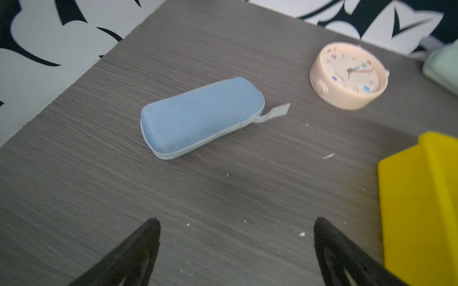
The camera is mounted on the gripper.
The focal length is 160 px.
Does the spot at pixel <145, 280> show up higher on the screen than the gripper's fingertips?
No.
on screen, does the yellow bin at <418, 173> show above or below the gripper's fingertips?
In the 2D image, the yellow bin at <418, 173> is above the gripper's fingertips.
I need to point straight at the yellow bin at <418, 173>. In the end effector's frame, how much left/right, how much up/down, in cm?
You'd move 22.1 cm right and 3.2 cm down.
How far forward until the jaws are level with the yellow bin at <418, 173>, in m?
Approximately 0.087 m.
